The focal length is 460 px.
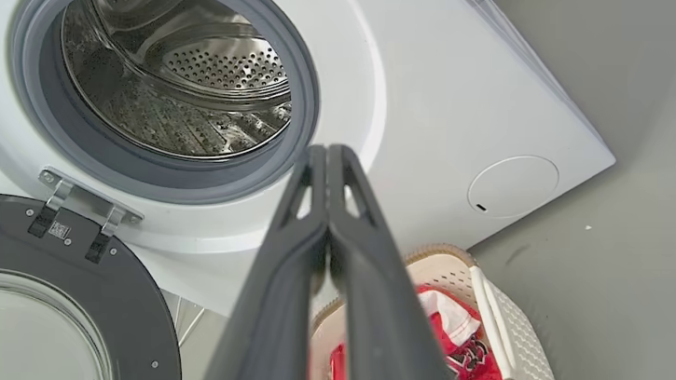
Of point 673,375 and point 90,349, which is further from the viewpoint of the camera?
point 90,349

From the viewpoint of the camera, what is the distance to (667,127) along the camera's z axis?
0.577m

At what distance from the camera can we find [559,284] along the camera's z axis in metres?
0.595

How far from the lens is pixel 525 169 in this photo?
1.885 ft

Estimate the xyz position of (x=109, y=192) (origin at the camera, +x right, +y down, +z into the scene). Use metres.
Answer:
(-0.308, 0.002, 0.610)

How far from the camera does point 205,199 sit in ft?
2.056

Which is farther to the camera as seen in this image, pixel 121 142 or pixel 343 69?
pixel 121 142

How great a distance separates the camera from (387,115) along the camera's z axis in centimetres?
50.6

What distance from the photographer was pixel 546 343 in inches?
22.70

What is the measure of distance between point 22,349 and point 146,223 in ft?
0.694

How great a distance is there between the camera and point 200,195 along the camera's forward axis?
62.2 cm

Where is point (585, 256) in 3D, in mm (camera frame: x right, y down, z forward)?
(304, 80, 586)

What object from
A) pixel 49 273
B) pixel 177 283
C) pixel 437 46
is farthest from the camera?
pixel 177 283

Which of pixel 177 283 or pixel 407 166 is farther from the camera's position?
pixel 177 283

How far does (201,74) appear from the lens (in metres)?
0.904

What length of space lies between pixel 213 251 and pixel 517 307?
16.22 inches

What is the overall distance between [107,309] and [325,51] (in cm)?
41.2

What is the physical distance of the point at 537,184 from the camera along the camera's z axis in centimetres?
59.5

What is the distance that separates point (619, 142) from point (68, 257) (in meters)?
0.726

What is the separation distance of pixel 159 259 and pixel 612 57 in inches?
29.39

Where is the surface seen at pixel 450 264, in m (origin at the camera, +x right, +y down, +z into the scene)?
(0.136, 0.088, 0.575)

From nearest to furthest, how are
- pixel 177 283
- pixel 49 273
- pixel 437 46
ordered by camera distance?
1. pixel 437 46
2. pixel 49 273
3. pixel 177 283

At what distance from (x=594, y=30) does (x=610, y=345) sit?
0.498m
